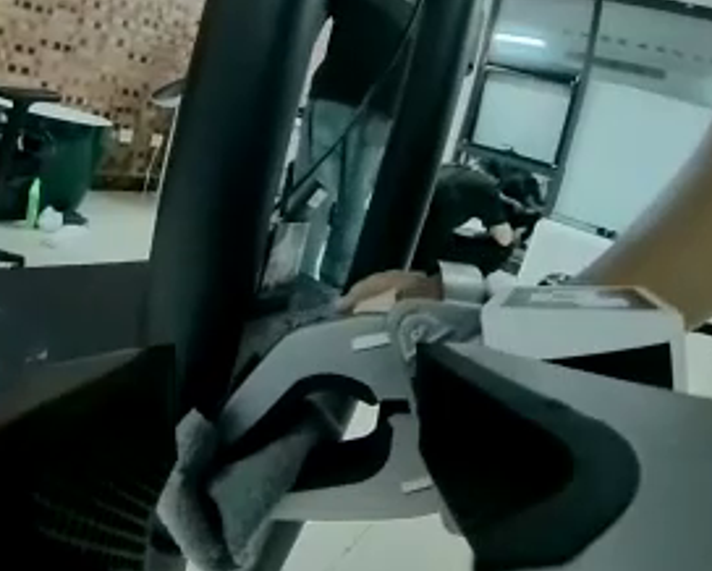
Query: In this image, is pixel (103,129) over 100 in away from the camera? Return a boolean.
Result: false
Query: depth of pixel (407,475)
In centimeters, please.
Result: 18.3 cm
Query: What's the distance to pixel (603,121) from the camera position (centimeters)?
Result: 309.3 cm
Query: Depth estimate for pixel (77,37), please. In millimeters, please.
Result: 1661 mm
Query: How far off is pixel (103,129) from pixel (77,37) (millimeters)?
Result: 657 mm
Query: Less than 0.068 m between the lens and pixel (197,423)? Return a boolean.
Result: false
